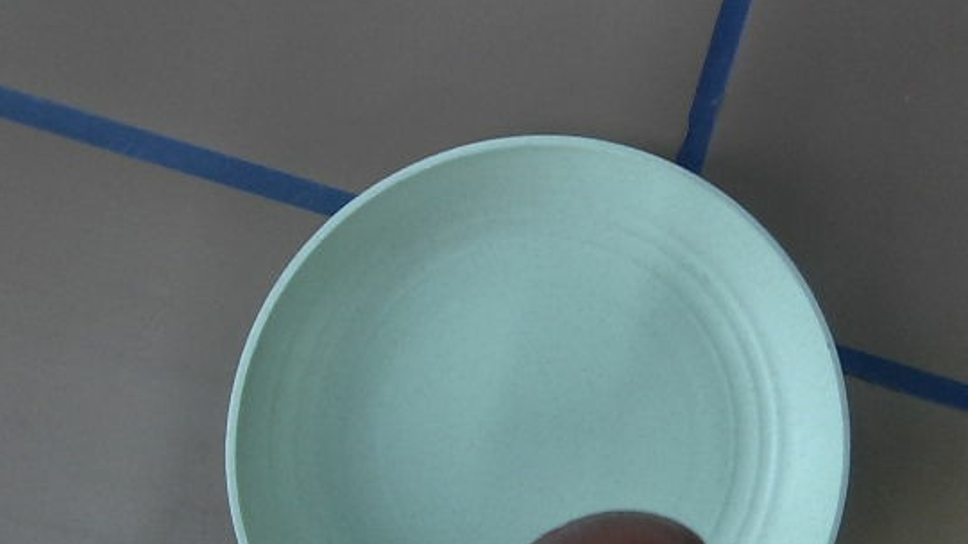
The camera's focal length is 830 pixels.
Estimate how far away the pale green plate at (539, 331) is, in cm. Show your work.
Real size ≈ 19.6 cm
Edge pixels: (227, 471), (840, 372)
Size in pixels = √((840 - 227)² + (471 - 372)²) = 621 px
Distance = focal length · real size / size in pixels = 830 · 19.6 / 621 = 26.2 cm
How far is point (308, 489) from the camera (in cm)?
26.8
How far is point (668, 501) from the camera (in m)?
0.286
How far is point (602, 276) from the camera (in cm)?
28.2
